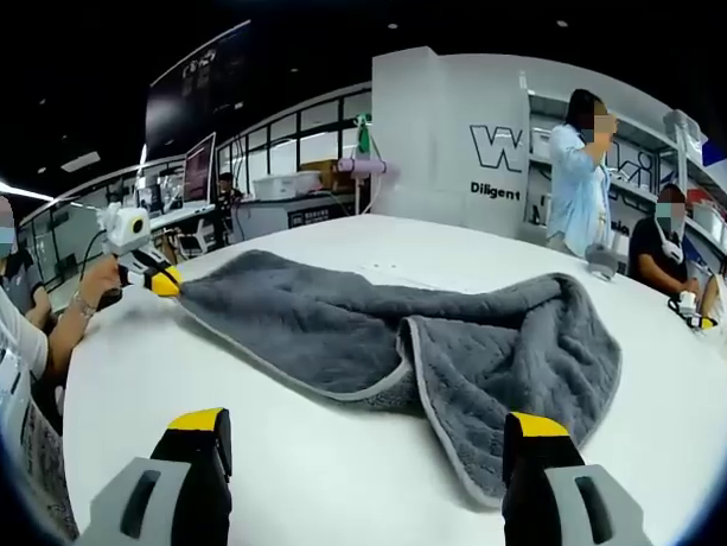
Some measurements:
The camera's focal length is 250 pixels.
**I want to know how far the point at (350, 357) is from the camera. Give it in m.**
0.214 meters

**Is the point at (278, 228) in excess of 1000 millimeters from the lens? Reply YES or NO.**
YES

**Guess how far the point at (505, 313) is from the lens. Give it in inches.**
8.9 inches

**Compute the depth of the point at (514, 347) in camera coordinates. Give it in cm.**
19.2 centimeters

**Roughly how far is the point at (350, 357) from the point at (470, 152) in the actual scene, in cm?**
257.7 centimeters

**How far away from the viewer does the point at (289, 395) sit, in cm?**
19.4 centimeters

